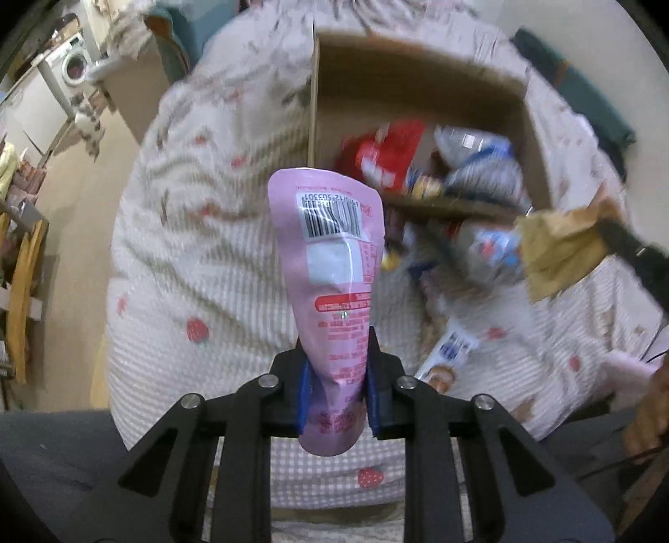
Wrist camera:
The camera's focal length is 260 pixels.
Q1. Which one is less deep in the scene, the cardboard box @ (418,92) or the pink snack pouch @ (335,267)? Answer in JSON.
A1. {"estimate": "pink snack pouch"}

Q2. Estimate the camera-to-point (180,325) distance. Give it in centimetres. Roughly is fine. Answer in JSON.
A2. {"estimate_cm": 23}

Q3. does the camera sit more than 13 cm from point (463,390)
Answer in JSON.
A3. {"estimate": true}

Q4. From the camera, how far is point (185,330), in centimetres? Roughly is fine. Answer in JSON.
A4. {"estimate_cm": 23}

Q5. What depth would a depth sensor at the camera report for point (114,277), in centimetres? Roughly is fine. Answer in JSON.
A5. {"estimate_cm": 24}

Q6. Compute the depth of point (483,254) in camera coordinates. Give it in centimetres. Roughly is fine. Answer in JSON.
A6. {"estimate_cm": 22}

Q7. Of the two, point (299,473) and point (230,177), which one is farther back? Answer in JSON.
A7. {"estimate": "point (230,177)"}

